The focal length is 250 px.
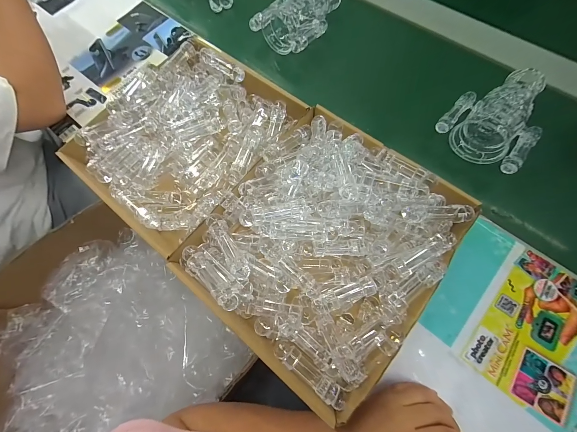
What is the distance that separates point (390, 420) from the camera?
260 mm

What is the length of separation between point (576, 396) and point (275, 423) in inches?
14.16

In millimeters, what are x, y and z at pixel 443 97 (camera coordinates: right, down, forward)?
(305, -234, 488)

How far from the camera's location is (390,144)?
63.5 centimetres

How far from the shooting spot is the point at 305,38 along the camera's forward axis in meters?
0.461

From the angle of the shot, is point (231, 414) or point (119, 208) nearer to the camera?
point (231, 414)

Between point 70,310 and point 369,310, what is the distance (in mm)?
546

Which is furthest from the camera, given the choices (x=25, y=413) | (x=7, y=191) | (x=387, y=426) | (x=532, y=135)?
(x=7, y=191)

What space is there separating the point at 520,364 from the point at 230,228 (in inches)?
16.29

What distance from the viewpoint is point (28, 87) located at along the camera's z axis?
15.87 inches

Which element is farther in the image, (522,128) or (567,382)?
(522,128)

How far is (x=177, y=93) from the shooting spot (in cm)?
40.4

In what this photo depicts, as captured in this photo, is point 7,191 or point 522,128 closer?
point 522,128

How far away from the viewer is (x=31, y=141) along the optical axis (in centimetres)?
52.3

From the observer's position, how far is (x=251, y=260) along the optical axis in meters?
0.338

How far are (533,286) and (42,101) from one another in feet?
2.627

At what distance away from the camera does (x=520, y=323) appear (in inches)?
12.60

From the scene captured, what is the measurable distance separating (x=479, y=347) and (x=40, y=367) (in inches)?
27.35

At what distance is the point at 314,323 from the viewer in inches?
12.48

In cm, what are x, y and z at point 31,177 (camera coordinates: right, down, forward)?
(-54.5, -8.2, 53.7)

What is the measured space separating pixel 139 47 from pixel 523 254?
77.9 cm

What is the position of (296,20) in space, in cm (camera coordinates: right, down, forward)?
(1.5, -36.4, 46.4)

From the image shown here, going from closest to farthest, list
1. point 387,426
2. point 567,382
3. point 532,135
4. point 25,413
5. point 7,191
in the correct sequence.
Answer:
point 387,426, point 567,382, point 532,135, point 25,413, point 7,191
